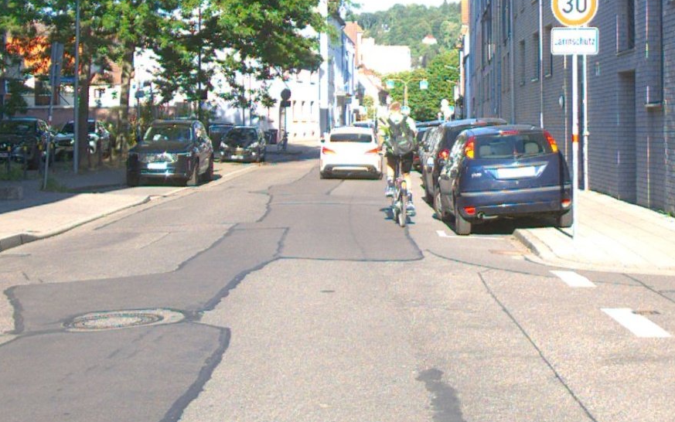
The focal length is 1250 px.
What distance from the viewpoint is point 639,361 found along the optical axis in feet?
25.0

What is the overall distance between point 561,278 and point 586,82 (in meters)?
14.8

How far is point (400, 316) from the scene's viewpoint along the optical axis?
31.2 feet

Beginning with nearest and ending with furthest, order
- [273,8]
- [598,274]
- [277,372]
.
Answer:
[277,372] → [598,274] → [273,8]

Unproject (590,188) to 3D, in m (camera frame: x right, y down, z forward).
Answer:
(5.32, -0.45, 26.15)

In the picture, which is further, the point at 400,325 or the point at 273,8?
the point at 273,8

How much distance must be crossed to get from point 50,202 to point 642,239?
12902mm

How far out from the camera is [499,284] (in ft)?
37.9

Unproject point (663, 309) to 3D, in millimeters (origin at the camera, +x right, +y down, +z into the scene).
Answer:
(2582, 746, 9926)

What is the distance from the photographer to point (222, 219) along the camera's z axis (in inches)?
796

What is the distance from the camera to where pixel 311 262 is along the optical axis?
43.8 ft

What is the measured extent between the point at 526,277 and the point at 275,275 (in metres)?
2.42

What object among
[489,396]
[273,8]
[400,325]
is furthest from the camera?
[273,8]

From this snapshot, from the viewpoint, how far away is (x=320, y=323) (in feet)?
30.7

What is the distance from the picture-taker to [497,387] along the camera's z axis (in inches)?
275

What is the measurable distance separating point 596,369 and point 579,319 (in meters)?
1.88

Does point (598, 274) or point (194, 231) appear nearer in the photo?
point (598, 274)

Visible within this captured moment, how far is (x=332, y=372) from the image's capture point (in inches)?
294

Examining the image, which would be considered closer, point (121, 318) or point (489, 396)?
point (489, 396)

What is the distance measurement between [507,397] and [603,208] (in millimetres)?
14928

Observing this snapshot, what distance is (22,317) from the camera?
31.1ft

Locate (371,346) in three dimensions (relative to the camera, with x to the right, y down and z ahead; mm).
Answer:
(229, 853, 8363)

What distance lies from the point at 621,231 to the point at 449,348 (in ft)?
29.0
